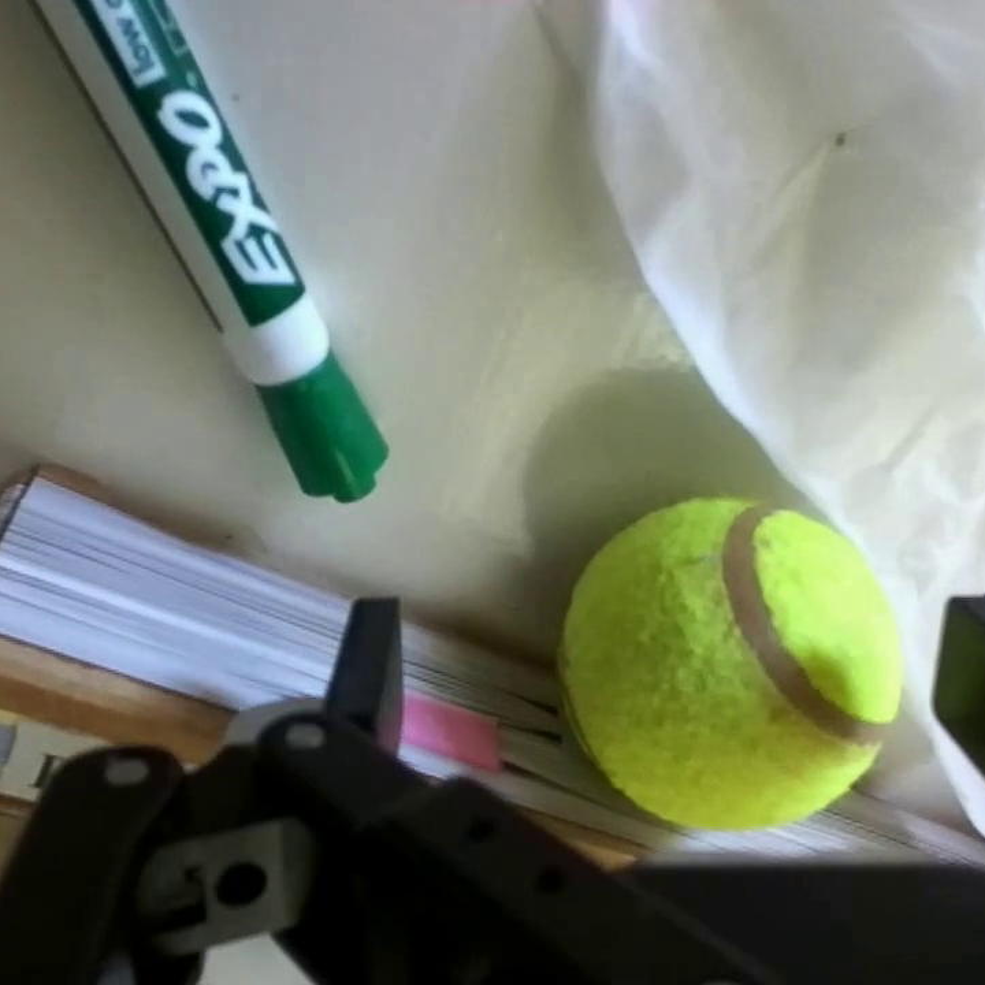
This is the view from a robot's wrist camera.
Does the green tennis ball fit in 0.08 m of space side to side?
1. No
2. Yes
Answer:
2.
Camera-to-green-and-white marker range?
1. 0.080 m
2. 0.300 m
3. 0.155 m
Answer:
3.
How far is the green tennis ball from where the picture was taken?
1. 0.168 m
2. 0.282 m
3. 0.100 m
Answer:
1.
